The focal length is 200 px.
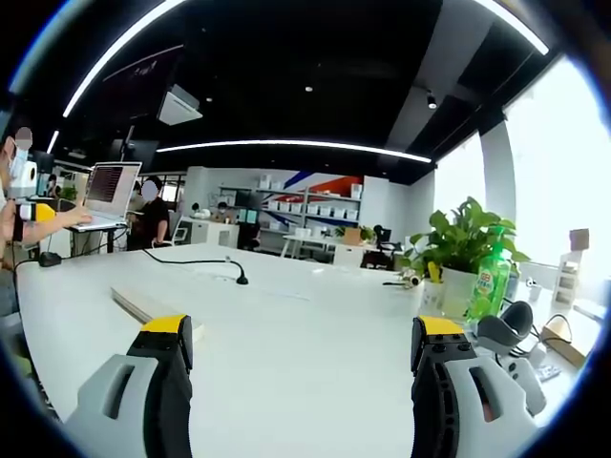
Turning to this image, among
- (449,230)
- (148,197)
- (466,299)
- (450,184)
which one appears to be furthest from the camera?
(450,184)

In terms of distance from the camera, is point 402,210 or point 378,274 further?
point 402,210

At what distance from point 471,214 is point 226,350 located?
0.67m

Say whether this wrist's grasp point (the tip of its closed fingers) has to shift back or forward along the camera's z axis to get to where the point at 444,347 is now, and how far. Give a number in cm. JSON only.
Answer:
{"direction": "back", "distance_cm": 6.4}

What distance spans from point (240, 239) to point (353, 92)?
3.71m

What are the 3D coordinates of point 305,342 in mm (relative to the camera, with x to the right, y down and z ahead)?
(3, 196, 307)

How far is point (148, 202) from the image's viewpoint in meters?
1.69

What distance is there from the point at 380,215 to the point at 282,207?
2604 mm

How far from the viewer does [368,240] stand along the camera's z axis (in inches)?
119.49

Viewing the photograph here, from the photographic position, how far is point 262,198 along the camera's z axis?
4.07 metres

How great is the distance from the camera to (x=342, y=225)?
16.736 ft

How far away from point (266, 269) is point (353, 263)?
223.8 cm

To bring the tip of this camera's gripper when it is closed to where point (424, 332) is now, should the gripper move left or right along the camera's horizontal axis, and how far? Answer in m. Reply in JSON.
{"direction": "right", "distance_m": 0.052}

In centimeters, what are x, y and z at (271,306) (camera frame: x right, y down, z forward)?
(-7.4, 18.3, 44.2)

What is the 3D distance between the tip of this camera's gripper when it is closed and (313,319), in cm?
31.0

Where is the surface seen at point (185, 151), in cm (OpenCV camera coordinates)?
(-334.8, -220.2, 472.6)

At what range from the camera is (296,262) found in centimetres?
104.6

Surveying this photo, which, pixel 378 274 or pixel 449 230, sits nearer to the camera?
pixel 449 230

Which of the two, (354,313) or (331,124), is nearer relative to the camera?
(354,313)

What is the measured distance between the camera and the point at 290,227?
533.5 cm

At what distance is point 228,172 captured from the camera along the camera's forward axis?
5.56 m

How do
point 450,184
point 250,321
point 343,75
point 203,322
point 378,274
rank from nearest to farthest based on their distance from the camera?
point 203,322
point 250,321
point 378,274
point 343,75
point 450,184

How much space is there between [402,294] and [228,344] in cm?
60.2

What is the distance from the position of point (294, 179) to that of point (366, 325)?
5366 mm

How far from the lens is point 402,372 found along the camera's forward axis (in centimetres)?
21.5

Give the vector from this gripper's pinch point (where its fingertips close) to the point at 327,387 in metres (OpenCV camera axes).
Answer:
(0.020, 0.145, 0.065)

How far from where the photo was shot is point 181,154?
4.83m
